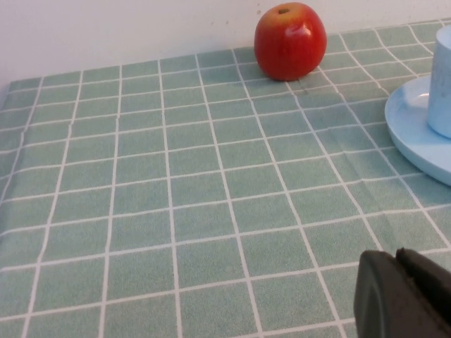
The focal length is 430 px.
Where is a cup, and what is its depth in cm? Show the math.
Location: (439, 105)
Edge pixels: (439, 30), (439, 133)
Size in the image = 133 - 30 = 103 px
Real size ~ 8.8 cm
Distance = focal length * real size / size in the image = 430 * 8.8 / 103 = 36.7 cm
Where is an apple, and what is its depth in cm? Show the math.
Location: (290, 39)
Edge pixels: (254, 41), (326, 41)
Size in the image = 326 - 254 = 72 px
Real size ~ 7.8 cm
Distance = focal length * real size / size in the image = 430 * 7.8 / 72 = 46.6 cm
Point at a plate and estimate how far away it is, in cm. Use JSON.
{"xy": [421, 146], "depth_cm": 37.6}
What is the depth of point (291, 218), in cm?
32.3
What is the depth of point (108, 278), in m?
0.291
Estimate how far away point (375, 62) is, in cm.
51.0
